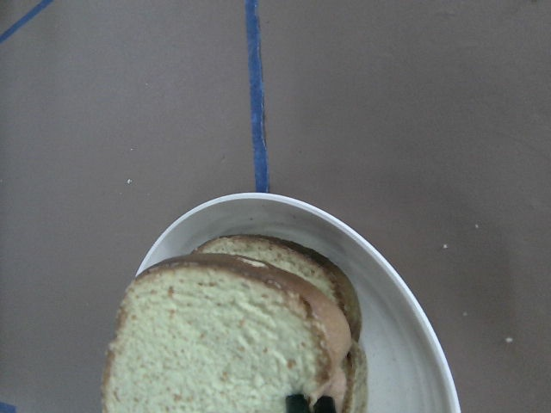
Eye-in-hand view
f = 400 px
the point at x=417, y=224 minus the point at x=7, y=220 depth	-0.250 metres
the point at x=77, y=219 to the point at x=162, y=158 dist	0.123 metres
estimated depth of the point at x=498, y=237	0.171 metres
